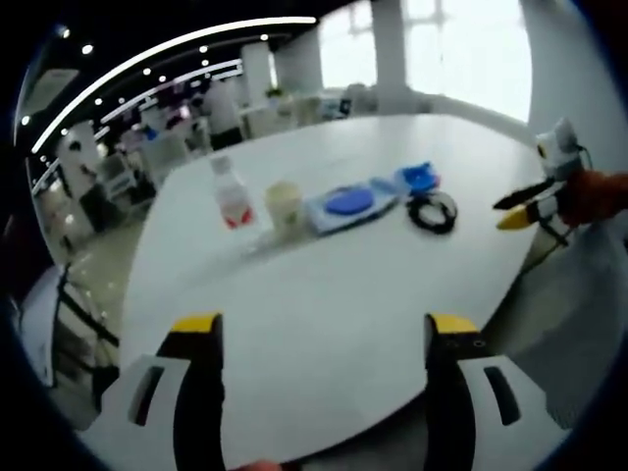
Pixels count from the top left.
Q: How far would I have to move to get from the bottle at [232, 195] to the cup at [285, 201] in a straight line, in inches?
A: 3.3
Q: If I'm looking through this camera, how far away is the bottle, in inches?
A: 11.1
Q: Give your best guess for how wide the cup is. Answer in inches.
A: 2.2
Q: How long is the cup, measured along its longest visible side, in inches?
A: 3.9
Q: please estimate depth for the cup
Answer in inches.
A: 12.7
